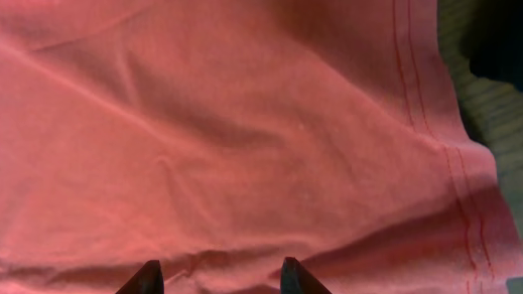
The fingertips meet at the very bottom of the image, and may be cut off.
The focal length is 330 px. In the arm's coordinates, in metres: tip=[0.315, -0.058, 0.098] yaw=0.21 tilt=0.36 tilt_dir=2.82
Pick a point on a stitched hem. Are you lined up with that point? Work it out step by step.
Stitched hem: pixel (465, 187)
Where the gripper would land: (277, 180)
Gap right in the image ≈ 0.096 m
Gap up in the image ≈ 0.006 m (measured in the arm's xy plane; from this camera angle, the point appears below the landing spot)
Image right, in the arm's axes = (cos(yaw), sin(yaw)) = (cos(0.21), sin(0.21)) = (0.978, 0.208)
Image up, in the arm's axes = (-sin(yaw), cos(yaw)) = (-0.208, 0.978)
Move = gap right × image right + gap up × image up = 0.096 × (0.978, 0.208) + 0.006 × (-0.208, 0.978) = (0.093, 0.026) m
New position = tip + move = (0.315, -0.058) + (0.093, 0.026) = (0.408, -0.032) m
Distance to move = √(0.093² + 0.026²) = 0.097 m
Lined up (within 0.02 m)? 0.097 ≥ 0.02, so no
